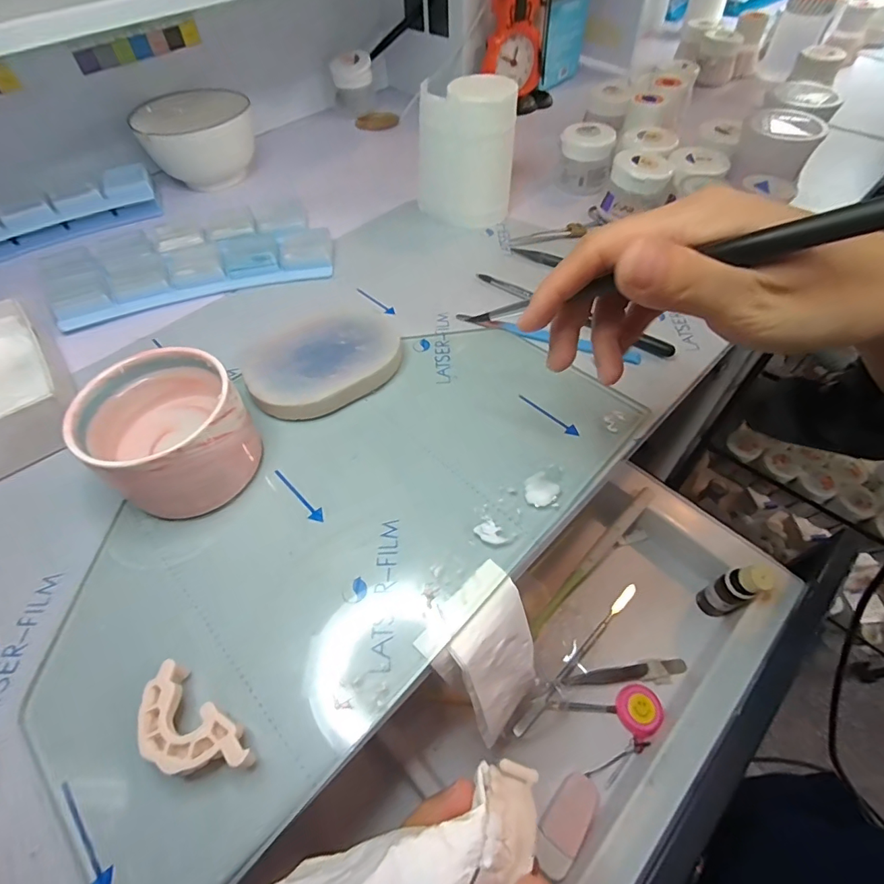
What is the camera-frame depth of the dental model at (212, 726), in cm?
19.8
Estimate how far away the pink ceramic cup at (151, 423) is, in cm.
26.7
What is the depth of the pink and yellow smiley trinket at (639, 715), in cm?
34.8
